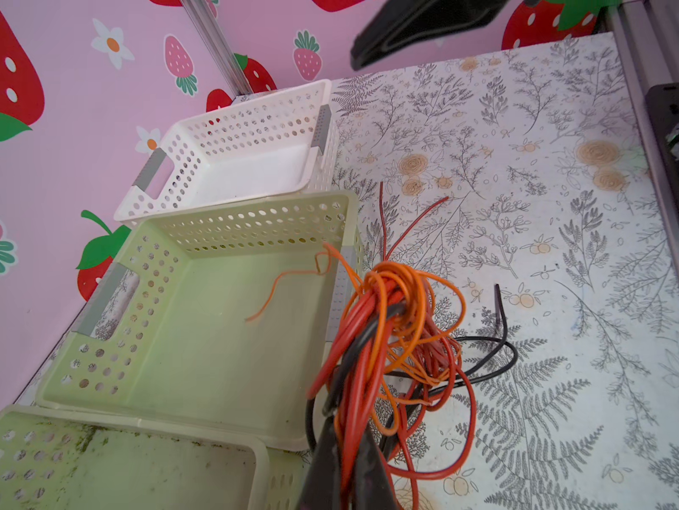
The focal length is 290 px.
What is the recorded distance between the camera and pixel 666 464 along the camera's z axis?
17.5 centimetres

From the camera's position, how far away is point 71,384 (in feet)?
0.945

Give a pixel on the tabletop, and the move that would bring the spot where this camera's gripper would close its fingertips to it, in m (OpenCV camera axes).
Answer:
(570, 247), offset (0.222, -0.061, 0.177)

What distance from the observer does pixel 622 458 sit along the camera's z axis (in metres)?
0.183

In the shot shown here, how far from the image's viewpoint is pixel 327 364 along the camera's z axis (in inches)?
3.70

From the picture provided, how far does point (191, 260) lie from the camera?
426 mm

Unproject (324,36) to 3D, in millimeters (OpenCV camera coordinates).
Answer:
(-29, -414, 601)

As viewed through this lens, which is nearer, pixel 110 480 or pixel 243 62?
pixel 110 480

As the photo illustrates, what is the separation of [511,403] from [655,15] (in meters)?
0.556

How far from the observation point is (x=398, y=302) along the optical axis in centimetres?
9.7

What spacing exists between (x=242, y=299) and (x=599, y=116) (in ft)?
1.574

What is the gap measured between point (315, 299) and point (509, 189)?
0.830 ft

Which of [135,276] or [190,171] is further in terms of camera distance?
[190,171]

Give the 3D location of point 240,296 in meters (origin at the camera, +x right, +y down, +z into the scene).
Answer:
(-0.124, 0.050, 0.362)

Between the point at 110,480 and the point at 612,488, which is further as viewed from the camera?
the point at 110,480

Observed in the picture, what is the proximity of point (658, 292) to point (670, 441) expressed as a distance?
4.23 inches

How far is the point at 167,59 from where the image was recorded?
0.593 meters

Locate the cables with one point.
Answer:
[392,336]

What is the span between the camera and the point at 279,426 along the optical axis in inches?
10.42
